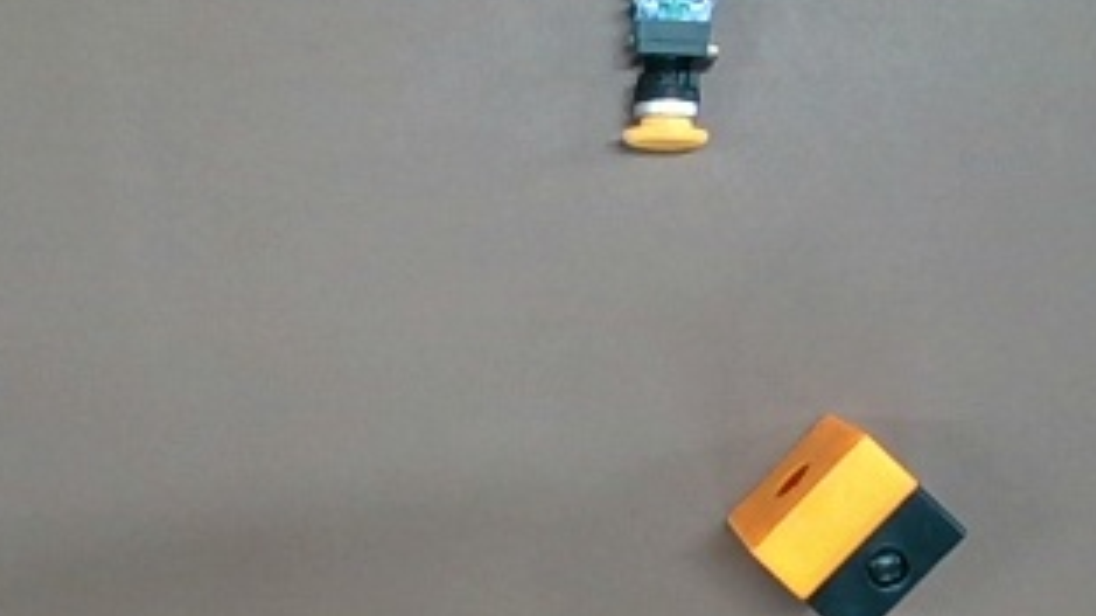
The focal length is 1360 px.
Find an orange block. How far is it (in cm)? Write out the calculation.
Pixel: (824, 498)
Endpoints: (762, 562), (878, 446)
Span in pixels = √((878 − 762)² + (562 − 446)²) = 164 px
Physical span ≈ 7.0 cm
Distance = focal length × physical span / span in pixels = 1360 × 7.0 / 164 = 58.0 cm
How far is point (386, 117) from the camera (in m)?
0.63
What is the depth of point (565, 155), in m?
0.63
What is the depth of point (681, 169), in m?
0.63
